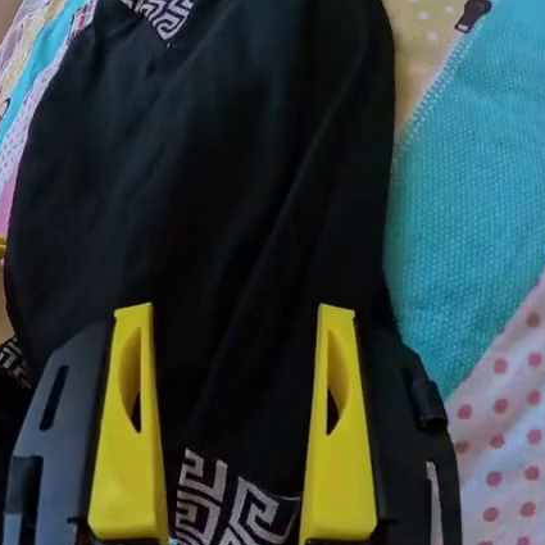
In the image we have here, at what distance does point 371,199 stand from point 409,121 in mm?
58

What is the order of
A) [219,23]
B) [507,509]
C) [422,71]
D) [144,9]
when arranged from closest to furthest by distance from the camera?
[507,509] → [422,71] → [219,23] → [144,9]

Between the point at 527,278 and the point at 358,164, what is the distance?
0.108 m

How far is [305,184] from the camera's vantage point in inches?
7.60

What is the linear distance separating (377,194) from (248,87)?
4.31 inches

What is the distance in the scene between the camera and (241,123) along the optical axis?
0.219 metres

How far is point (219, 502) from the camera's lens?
7.31 inches

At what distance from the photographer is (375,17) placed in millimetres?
202

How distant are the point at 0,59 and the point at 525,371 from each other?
3.134 ft

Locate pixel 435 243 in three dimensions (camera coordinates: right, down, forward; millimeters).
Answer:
(87, -17, 182)

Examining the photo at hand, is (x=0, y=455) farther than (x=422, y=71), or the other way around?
(x=0, y=455)

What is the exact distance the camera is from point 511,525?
136 millimetres

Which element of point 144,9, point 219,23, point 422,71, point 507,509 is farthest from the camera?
point 144,9

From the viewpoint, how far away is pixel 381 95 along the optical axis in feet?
0.650

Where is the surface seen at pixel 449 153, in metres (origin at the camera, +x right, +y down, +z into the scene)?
(0.100, -0.068, 0.186)

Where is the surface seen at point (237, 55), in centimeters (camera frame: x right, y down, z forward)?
(-2.0, -15.3, 23.0)

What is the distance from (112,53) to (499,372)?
443 millimetres

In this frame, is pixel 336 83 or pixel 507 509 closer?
pixel 507 509

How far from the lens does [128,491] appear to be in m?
0.057

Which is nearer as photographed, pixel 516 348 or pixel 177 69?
pixel 516 348

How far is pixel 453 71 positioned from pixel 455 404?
19.2cm

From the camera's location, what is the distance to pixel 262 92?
0.216 meters

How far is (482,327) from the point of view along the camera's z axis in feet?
0.554
